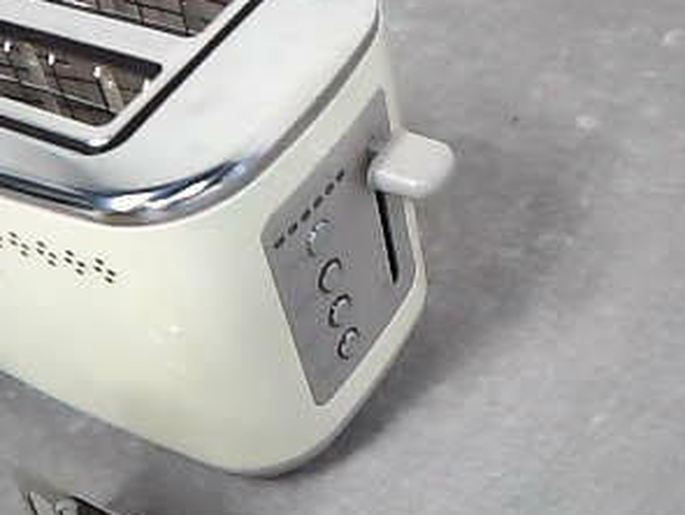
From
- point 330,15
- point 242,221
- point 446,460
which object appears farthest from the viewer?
point 446,460

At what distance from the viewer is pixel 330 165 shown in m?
0.376

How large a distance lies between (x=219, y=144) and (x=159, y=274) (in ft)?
0.158

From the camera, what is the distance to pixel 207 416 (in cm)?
41.5

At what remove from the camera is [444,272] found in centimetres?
52.9

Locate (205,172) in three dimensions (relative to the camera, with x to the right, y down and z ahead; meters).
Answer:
(-0.044, -0.027, 0.338)

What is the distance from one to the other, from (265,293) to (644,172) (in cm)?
26.3

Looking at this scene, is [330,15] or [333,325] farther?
[333,325]

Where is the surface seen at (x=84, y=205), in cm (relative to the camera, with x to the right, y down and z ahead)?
(-8.4, -1.7, 34.4)

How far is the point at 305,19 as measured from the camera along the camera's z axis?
0.383 m

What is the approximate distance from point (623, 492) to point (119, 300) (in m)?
0.220

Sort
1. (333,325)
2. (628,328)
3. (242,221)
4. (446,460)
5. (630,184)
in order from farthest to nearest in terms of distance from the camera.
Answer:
(630,184), (628,328), (446,460), (333,325), (242,221)

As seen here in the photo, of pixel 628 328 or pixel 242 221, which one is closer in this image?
pixel 242 221

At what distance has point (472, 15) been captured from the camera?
0.672 m

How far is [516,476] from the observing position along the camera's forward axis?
0.442 meters

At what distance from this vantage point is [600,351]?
1.573ft

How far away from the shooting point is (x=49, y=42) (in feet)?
1.336

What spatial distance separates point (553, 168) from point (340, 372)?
20.0 cm

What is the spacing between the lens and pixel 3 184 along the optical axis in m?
0.360

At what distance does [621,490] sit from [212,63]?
237 millimetres

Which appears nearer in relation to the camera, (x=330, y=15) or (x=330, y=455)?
(x=330, y=15)

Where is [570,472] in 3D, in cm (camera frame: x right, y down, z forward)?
(9.7, 9.1, 43.9)

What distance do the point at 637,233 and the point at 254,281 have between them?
0.782 ft
